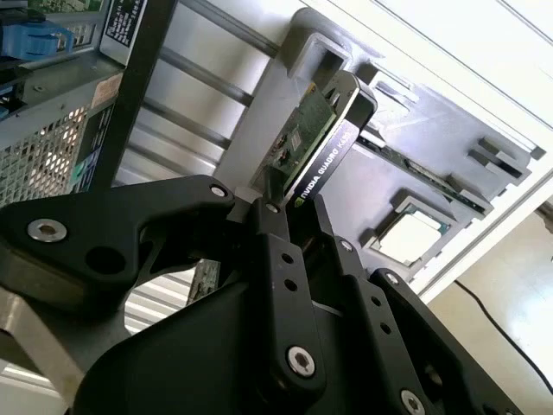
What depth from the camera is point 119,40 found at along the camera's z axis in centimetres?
21.6

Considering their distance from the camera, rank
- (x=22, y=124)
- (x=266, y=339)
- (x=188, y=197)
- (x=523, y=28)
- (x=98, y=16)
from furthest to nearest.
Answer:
1. (x=523, y=28)
2. (x=98, y=16)
3. (x=22, y=124)
4. (x=188, y=197)
5. (x=266, y=339)

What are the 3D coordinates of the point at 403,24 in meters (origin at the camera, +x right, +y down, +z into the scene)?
(0.086, -0.123, 0.228)

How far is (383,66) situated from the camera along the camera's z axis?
236 millimetres

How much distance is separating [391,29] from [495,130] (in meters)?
0.113

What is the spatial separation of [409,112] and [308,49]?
0.295 feet

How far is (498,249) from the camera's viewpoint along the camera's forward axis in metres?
1.421

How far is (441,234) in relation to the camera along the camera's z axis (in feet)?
0.964

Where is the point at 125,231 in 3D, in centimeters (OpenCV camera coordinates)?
(-3.3, 0.5, 7.4)

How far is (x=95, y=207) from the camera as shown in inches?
3.00

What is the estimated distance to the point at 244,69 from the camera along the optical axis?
243 millimetres

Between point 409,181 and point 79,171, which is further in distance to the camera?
point 409,181

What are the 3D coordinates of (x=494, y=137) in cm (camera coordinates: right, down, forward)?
(16.9, -5.4, 26.1)

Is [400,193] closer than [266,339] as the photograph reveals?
No

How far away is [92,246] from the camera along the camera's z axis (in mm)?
67

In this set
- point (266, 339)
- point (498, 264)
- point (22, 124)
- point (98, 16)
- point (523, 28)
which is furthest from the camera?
point (498, 264)

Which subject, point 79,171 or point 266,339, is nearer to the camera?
point 266,339

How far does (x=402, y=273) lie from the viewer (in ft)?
1.092

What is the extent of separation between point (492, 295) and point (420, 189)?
160.9 centimetres

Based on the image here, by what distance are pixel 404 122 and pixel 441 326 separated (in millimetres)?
191

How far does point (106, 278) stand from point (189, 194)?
0.041m

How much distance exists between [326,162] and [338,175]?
15.1 centimetres

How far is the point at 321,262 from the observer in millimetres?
118
